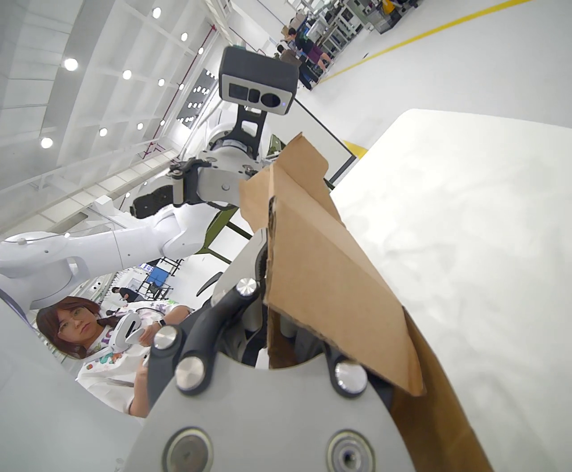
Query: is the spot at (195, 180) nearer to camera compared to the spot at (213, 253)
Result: yes
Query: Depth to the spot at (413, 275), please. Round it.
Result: It's 29 cm away.
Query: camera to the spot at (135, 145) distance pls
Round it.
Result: It's about 592 cm away.
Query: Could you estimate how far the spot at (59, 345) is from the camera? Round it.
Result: Somewhere near 71 cm.
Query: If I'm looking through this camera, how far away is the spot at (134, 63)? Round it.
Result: Maybe 448 cm.
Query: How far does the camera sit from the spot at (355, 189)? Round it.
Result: The camera is 51 cm from the spot at (355, 189).
